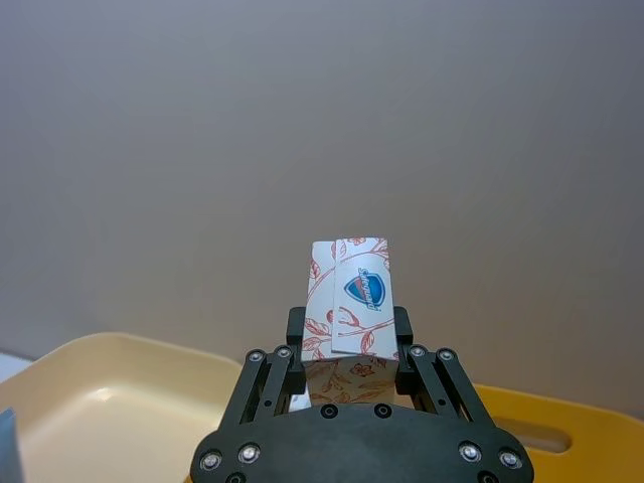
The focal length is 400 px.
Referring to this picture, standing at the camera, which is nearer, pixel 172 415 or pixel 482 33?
pixel 482 33

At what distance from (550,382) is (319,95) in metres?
0.34

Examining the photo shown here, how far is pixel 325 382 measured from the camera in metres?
0.15

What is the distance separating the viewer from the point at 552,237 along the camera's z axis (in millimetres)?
328

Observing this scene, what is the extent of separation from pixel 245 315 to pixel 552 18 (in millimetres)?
388

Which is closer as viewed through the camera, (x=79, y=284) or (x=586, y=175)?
(x=586, y=175)

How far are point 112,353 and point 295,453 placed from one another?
483 millimetres

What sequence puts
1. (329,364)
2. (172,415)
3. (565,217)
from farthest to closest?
(172,415), (565,217), (329,364)

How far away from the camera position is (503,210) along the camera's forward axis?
0.33 meters

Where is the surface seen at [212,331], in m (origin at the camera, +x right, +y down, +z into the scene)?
(-0.130, 0.106, 0.465)

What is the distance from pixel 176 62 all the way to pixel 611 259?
1.388ft

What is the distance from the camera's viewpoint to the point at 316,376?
14.8 centimetres

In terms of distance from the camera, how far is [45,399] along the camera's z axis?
458mm

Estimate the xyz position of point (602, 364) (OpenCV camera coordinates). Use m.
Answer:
(0.248, 0.110, 0.348)

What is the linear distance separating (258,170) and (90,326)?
33.6 cm

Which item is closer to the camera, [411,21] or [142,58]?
[411,21]

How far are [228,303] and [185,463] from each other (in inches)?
6.86

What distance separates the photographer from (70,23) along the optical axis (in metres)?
0.40

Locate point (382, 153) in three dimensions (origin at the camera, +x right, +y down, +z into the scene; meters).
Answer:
(0.052, -0.077, 0.347)

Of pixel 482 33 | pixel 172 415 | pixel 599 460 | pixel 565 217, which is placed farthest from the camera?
pixel 172 415

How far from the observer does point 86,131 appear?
43.1 centimetres

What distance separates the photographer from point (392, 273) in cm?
37.9

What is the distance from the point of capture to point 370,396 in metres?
0.16
